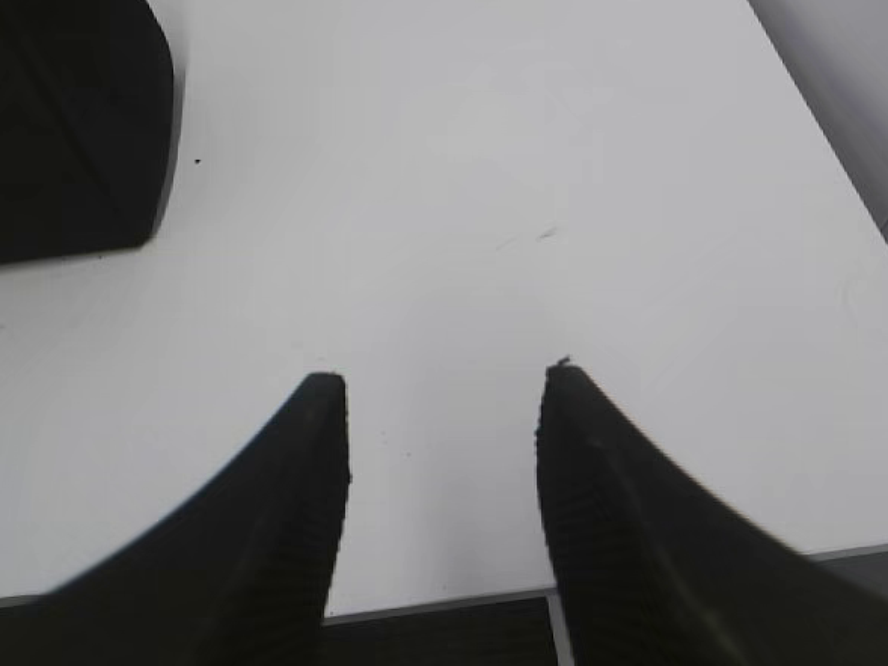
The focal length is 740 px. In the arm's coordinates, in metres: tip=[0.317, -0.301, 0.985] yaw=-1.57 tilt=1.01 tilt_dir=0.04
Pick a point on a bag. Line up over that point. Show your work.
Bag: pixel (56, 110)
Going straight down, the gripper lands at: (466, 628)
Gap right in the image ≈ -0.151 m
Gap up in the image ≈ 0.169 m
Image right, in the arm's axes = (cos(yaw), sin(yaw)) = (cos(-1.57), sin(-1.57)) = (0.001, -1.000)
Image up, in the arm's axes = (-sin(yaw), cos(yaw)) = (1.000, 0.001)
Move = gap right · image right + gap up · image up = -0.151 · (0.001, -1.000) + 0.169 · (1.000, 0.001) = (0.169, 0.151) m
New position = tip + move = (0.317, -0.301) + (0.169, 0.151) = (0.486, -0.150) m
Distance to move = √(0.169² + 0.151²) = 0.227 m
Lined up already (within 0.02 m)? 0.227 ≥ 0.02, so no
